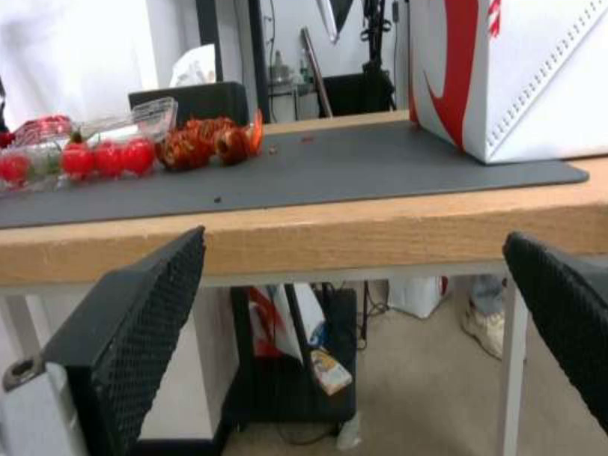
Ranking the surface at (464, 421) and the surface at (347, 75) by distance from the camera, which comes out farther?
the surface at (347, 75)
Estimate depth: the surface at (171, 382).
1123 millimetres
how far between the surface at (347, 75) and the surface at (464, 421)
2110 millimetres
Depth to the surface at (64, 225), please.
264 millimetres
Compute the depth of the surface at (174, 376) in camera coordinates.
1117 millimetres
